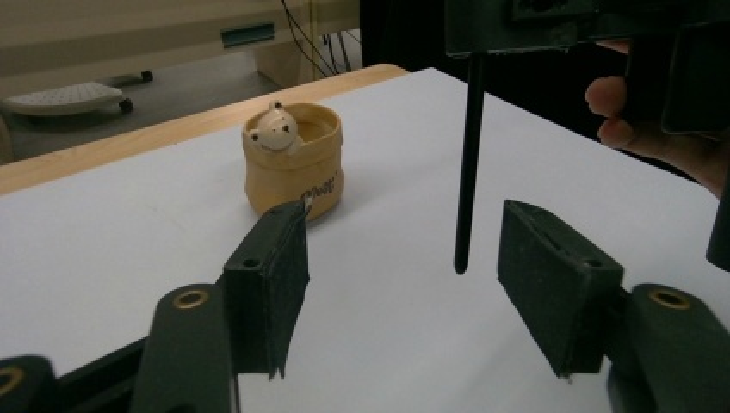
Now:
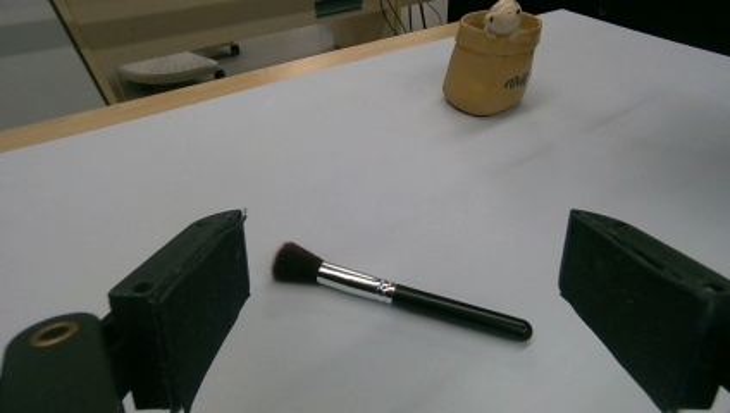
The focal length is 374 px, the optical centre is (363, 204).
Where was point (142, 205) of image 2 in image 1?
out of view
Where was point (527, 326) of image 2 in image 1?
out of view
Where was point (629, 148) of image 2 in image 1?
[438, 272]
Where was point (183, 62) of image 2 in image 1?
[80, 92]
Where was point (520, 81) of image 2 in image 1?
[323, 190]
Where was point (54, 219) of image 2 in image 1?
out of view
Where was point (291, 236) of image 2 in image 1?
out of view
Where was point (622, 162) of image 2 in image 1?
[423, 295]
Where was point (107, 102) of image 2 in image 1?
out of view
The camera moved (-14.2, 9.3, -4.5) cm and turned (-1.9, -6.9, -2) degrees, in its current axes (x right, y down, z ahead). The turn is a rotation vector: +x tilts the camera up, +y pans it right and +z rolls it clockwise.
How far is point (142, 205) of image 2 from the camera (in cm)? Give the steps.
Same point in image 1: out of view, so can't triangulate
Estimated depth ≈ 27.5 cm
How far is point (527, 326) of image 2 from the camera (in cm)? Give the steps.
Same point in image 1: out of view, so can't triangulate
Estimated depth ≈ 19.1 cm
